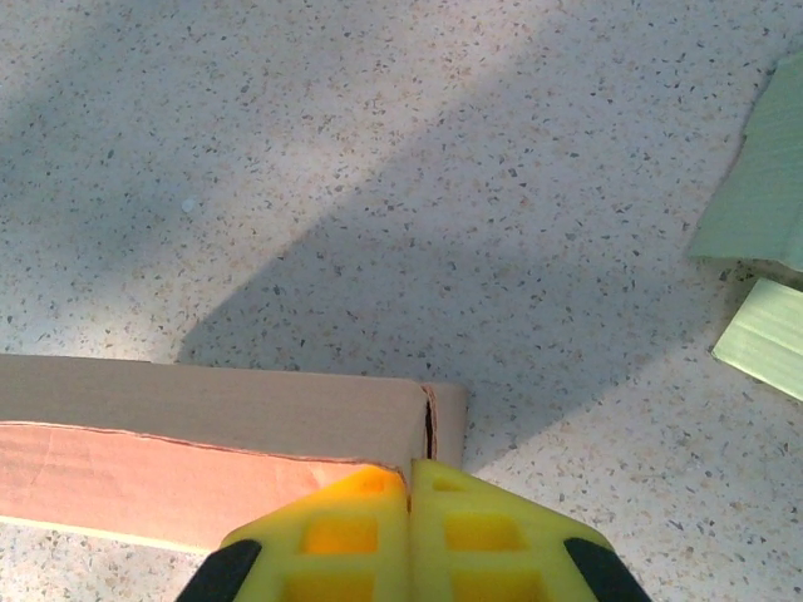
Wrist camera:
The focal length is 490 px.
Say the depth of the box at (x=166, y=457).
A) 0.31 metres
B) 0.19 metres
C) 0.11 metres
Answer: C)
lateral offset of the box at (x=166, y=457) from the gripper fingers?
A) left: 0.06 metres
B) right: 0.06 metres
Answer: A)
